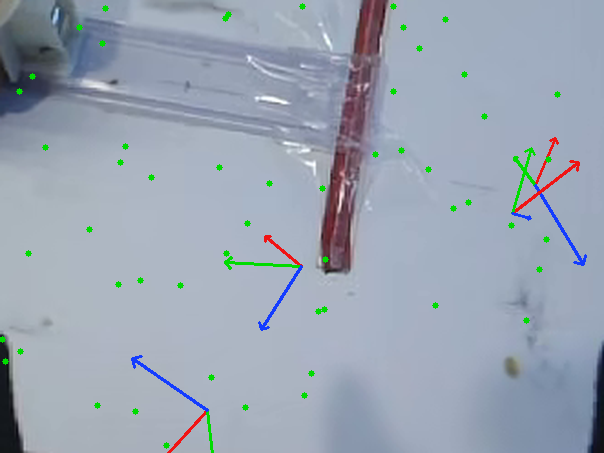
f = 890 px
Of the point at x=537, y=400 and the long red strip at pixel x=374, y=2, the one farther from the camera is the long red strip at pixel x=374, y=2.
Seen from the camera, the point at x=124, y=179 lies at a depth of 0.321 m.
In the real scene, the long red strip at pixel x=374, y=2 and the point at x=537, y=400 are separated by 0.164 m, point to point.
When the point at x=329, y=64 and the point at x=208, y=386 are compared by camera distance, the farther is the point at x=329, y=64.
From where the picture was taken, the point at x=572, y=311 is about 0.314 m away.
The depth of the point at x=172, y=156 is 0.326 m.
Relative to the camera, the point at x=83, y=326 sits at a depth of 0.302 m.
